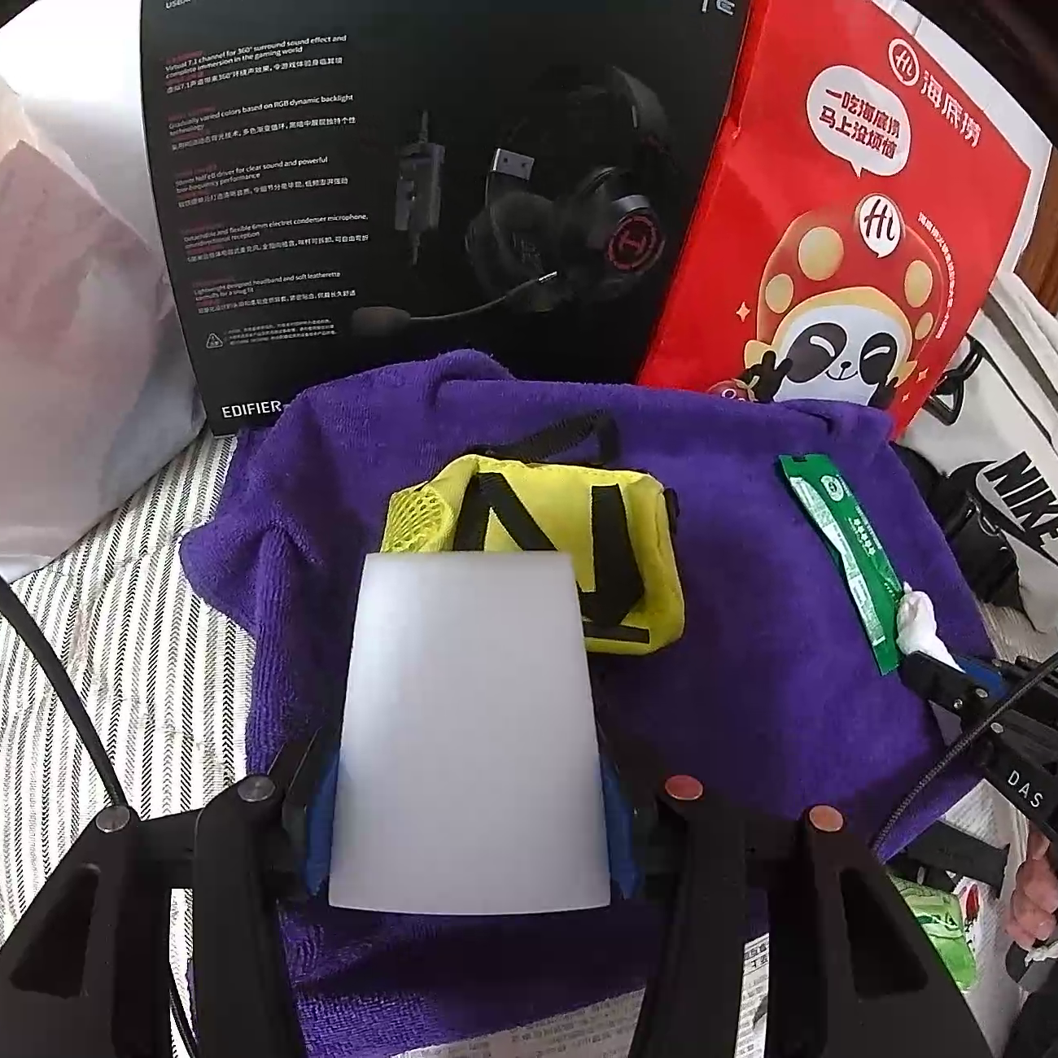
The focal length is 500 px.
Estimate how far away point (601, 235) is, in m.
0.160
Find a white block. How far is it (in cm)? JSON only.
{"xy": [468, 732], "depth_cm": 8.8}
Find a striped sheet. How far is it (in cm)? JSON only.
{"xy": [69, 651], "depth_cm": 15.2}
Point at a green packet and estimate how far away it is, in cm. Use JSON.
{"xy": [842, 553], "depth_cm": 20.1}
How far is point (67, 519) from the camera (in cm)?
16.4
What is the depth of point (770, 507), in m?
0.218
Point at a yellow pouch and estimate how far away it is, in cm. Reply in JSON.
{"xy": [557, 529], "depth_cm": 17.6}
